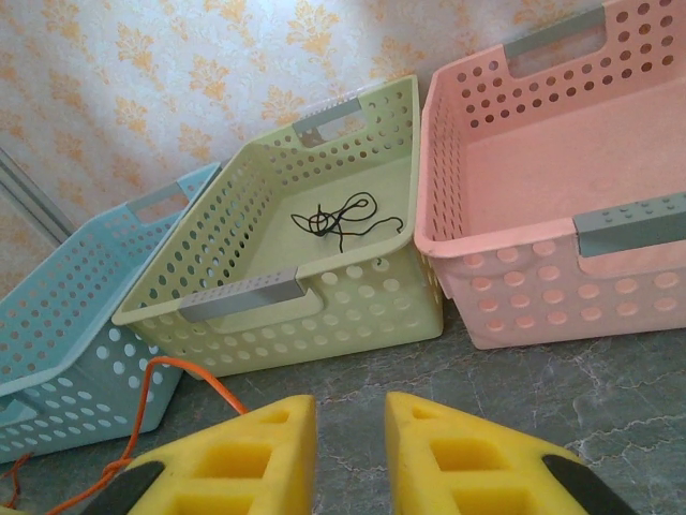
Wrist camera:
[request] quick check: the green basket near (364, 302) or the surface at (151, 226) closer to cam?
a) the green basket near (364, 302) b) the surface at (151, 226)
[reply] a
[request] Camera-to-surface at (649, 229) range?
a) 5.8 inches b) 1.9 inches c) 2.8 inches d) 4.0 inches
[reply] a
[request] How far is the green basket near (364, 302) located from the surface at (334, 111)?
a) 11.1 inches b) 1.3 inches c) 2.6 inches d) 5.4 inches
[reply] a
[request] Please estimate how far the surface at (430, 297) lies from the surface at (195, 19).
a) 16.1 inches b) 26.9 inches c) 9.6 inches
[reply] a
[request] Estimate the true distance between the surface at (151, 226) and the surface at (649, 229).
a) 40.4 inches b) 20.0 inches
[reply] b
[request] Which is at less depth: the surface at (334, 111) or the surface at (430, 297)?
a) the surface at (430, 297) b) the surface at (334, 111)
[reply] a
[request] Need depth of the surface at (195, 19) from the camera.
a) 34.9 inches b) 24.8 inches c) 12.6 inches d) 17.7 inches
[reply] d
